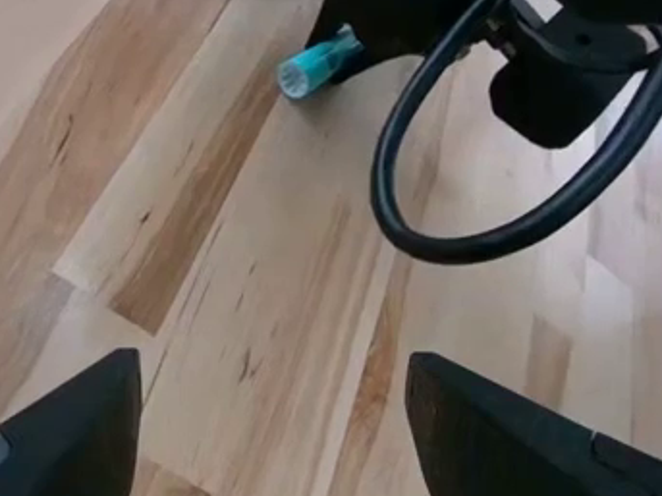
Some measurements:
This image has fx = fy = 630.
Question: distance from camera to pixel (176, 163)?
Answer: Approx. 259 millimeters.

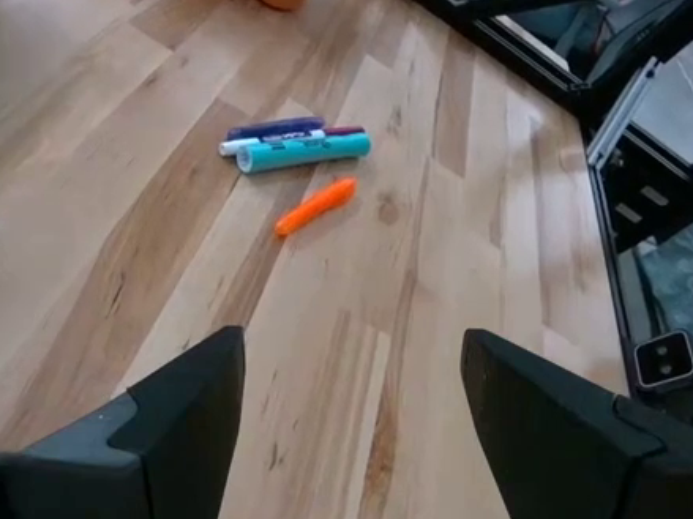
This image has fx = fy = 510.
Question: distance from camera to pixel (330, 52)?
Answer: Approx. 492 millimeters.

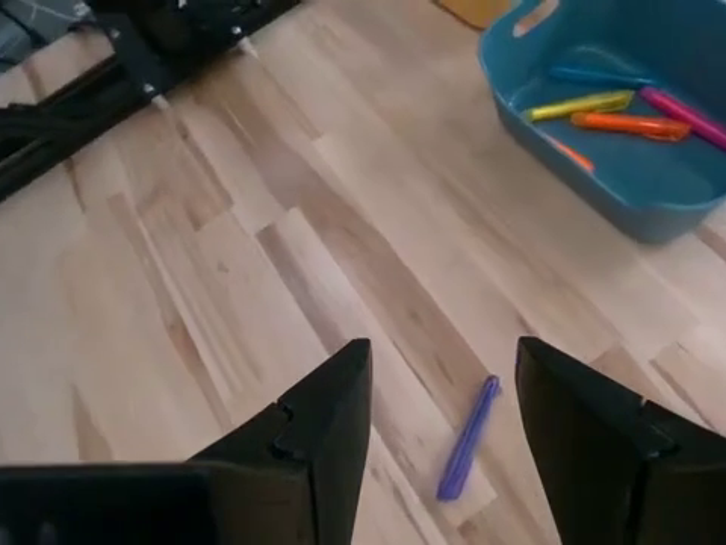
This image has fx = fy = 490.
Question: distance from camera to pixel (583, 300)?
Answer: Approx. 338 millimeters.

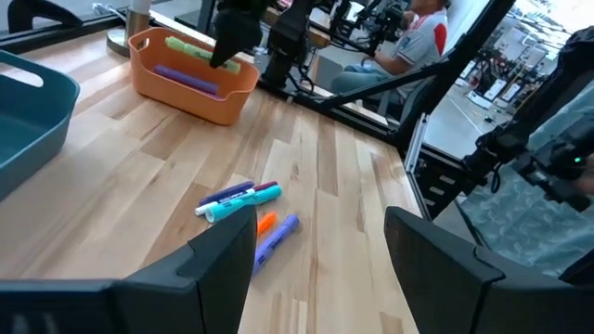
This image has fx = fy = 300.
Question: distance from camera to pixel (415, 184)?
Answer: Approx. 683 millimeters.

